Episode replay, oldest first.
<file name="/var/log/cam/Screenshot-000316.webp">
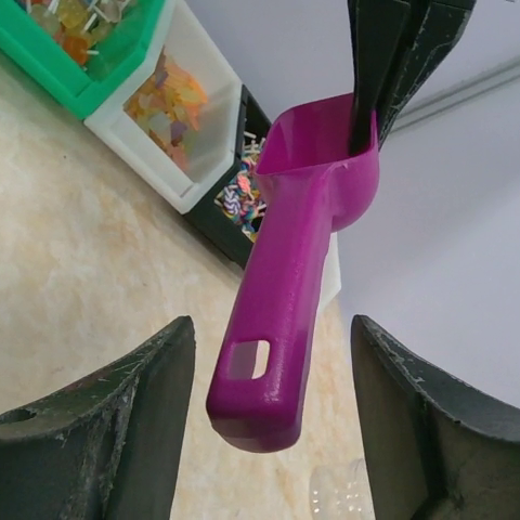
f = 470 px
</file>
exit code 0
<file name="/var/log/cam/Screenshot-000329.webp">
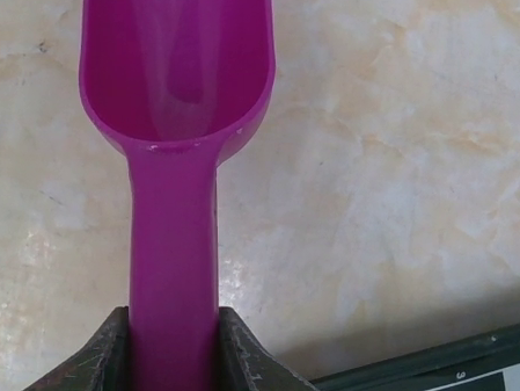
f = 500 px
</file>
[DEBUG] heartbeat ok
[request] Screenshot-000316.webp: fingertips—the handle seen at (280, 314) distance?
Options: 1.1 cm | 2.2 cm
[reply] 2.2 cm
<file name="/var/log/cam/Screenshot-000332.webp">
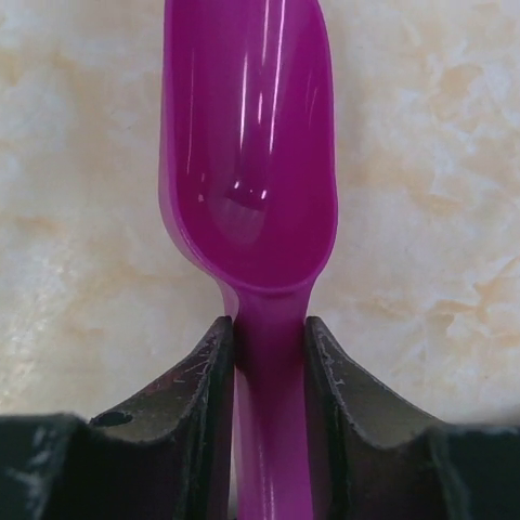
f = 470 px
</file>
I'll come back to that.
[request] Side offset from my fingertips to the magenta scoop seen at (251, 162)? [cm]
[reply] Left by 0.8 cm.
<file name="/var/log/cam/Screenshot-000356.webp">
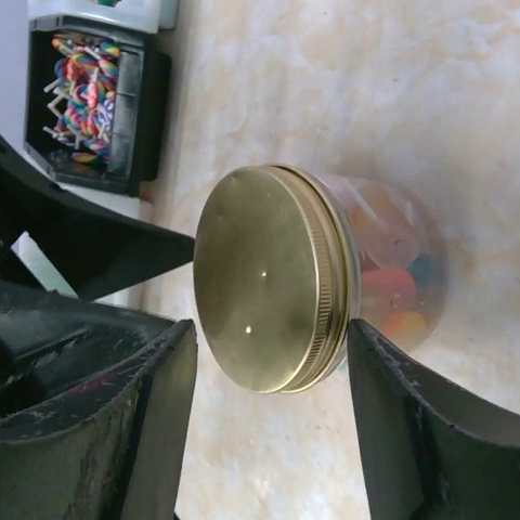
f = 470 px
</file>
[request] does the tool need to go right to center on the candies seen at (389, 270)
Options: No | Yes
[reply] Yes
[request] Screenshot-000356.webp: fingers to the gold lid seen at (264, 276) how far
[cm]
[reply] 2.0 cm.
